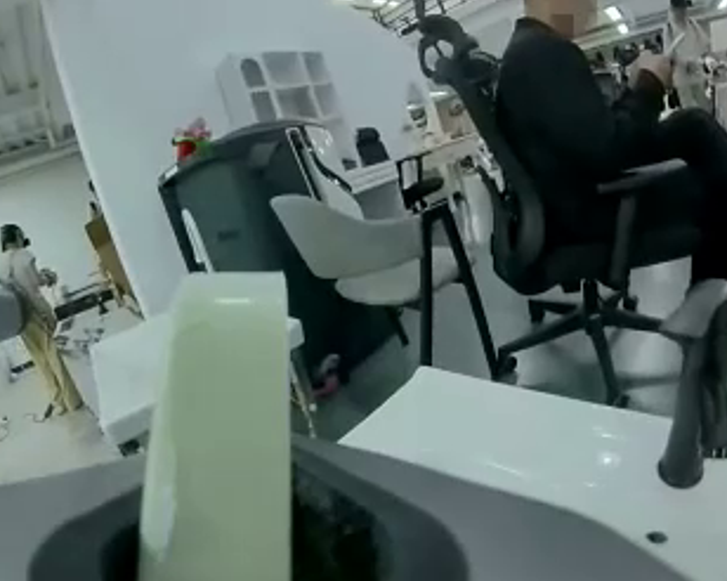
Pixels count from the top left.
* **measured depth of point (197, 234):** 86.1 centimeters
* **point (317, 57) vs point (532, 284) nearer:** Point (532, 284)
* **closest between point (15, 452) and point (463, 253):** Point (463, 253)
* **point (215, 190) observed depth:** 119.4 centimeters
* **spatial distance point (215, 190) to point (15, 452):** 249.6 centimeters
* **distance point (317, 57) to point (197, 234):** 268.8 centimeters
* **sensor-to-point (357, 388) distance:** 140.7 centimeters
